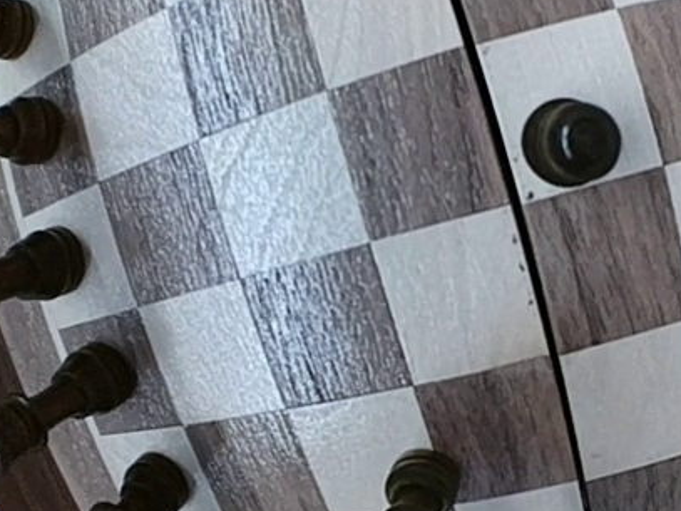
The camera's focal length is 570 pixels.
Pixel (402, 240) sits 10.8 cm from the camera.
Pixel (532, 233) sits 10.1 cm from the camera.
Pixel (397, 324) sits 11.2 cm from the camera.
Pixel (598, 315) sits 10.0 cm from the camera.
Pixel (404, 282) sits 11.0 cm from the camera.
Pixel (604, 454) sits 10.5 cm from the camera.
